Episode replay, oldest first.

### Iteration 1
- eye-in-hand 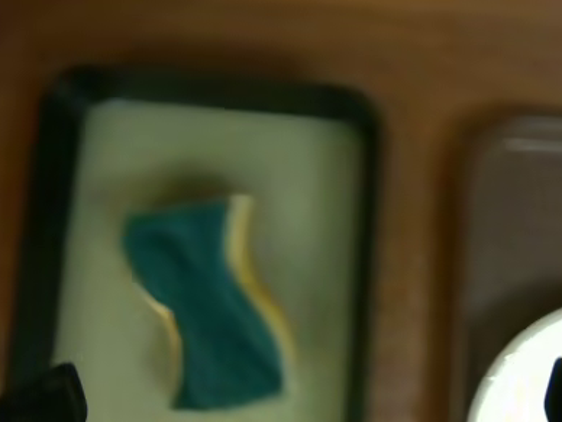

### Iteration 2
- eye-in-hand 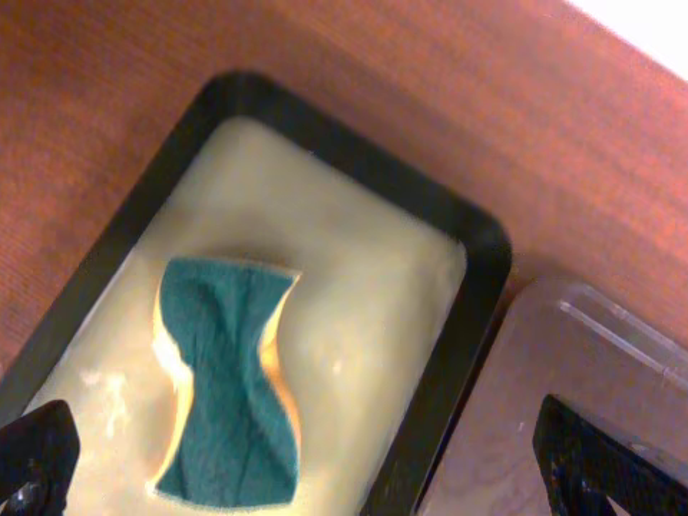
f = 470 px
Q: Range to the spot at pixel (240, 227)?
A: 26.1 cm
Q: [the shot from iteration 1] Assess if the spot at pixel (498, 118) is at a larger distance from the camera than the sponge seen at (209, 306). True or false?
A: true
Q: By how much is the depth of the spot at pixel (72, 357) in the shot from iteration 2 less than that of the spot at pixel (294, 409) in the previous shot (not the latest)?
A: 5.4 cm
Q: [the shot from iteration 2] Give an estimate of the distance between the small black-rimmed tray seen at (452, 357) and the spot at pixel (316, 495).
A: 10.3 cm
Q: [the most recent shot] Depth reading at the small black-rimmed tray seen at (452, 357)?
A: 25.8 cm
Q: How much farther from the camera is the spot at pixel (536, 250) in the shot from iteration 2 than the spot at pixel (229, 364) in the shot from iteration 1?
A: 6.5 cm
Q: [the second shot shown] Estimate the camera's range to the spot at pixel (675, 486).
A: 6.4 cm
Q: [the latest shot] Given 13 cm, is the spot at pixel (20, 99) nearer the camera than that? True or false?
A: false
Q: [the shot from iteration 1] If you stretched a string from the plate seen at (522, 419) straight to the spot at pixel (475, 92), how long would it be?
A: 20.9 cm
